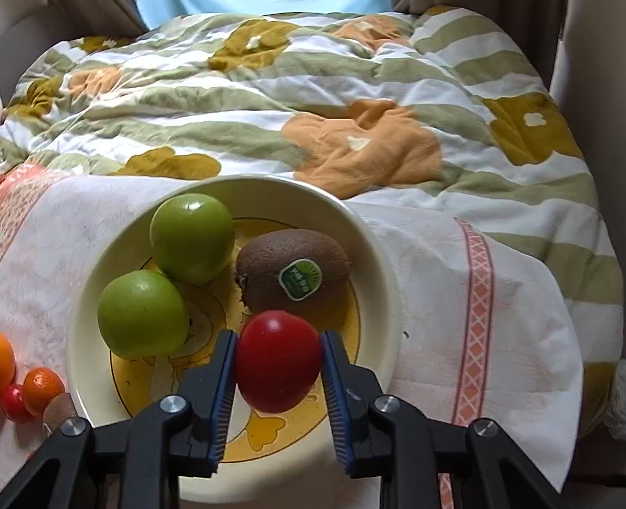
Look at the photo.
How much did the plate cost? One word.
Unknown

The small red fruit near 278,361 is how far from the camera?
10.2 centimeters

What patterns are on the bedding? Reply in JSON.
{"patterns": ["stripes", "flowers"]}

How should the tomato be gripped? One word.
Gently

